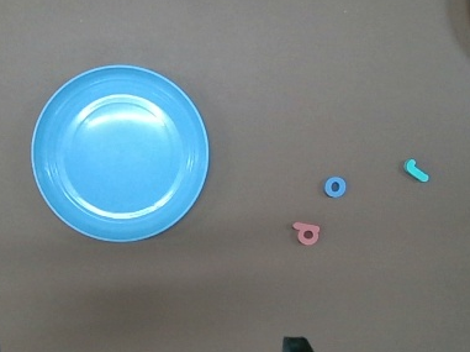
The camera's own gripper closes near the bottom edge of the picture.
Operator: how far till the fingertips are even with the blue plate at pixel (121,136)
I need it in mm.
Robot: 394 mm
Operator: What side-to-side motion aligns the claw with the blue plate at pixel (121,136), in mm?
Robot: left: 50 mm
